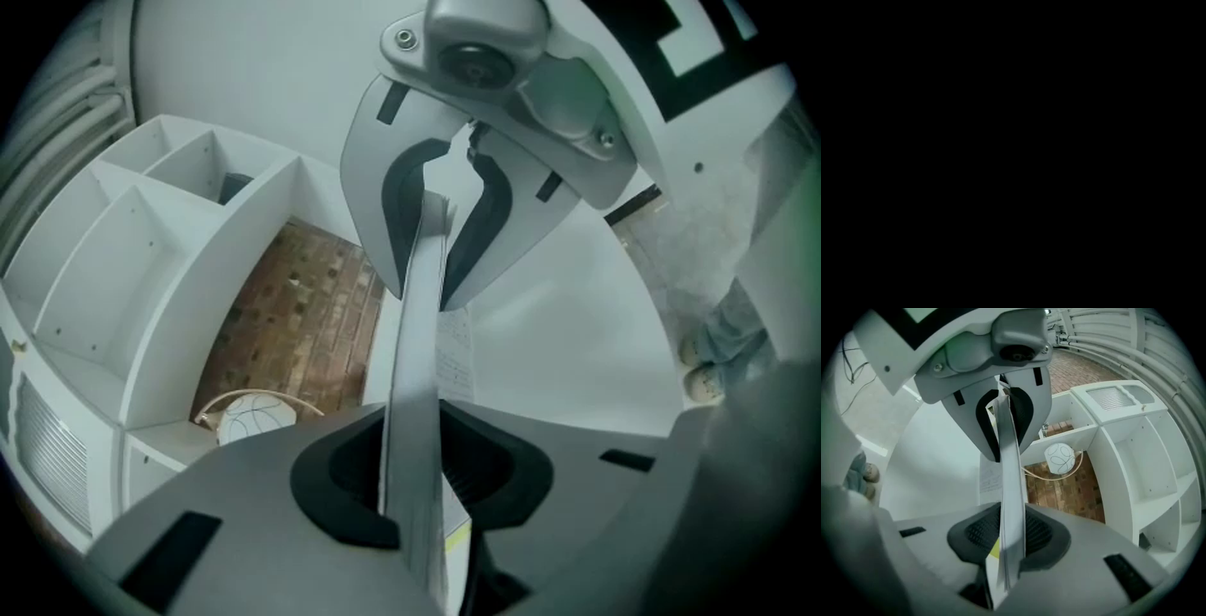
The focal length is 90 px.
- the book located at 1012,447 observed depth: 11.1 cm
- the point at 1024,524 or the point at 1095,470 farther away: The point at 1095,470
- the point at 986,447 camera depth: 9.6 cm
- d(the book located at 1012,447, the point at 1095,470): 54.0 cm
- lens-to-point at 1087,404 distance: 30.5 cm
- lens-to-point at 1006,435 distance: 11.2 cm
